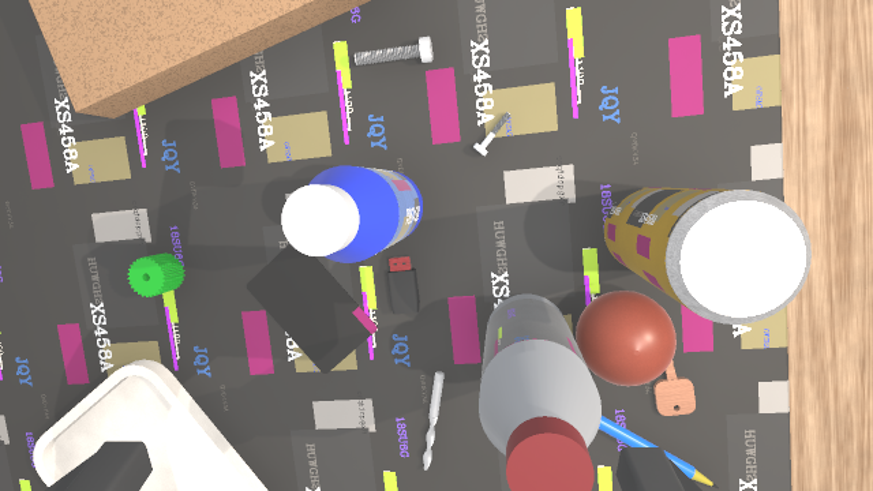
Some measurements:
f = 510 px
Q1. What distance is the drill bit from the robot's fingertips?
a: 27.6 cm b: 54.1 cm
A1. a

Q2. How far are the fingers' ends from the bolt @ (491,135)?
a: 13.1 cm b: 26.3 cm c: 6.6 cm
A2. b

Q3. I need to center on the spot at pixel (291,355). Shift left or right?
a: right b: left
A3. b

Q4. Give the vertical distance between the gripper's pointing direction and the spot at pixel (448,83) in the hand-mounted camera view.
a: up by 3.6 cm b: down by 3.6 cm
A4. a

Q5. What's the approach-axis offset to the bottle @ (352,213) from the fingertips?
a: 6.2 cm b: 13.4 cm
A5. b

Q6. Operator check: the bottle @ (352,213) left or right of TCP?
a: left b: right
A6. a

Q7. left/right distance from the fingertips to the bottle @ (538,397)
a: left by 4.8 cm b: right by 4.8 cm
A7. b

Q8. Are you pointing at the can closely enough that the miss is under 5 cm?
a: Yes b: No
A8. b

